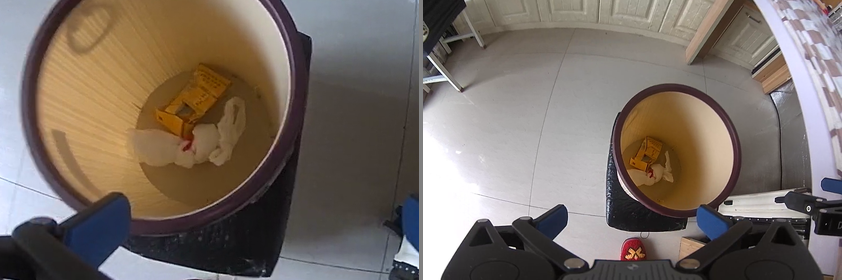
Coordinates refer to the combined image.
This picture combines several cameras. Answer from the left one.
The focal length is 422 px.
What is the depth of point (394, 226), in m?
0.748
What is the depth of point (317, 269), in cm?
74.8
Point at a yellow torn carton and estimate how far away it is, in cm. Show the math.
Position in the image: (202, 91)
Opposite edges: (167, 131), (214, 70)
Size in pixels = sqrt((214 - 167)**2 + (131 - 70)**2) = 77 px
Physical size ~ 10.3 cm
Distance from the camera = focal length * physical size / size in pixels = 422 * 10.3 / 77 = 56.4 cm
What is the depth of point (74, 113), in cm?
39.0
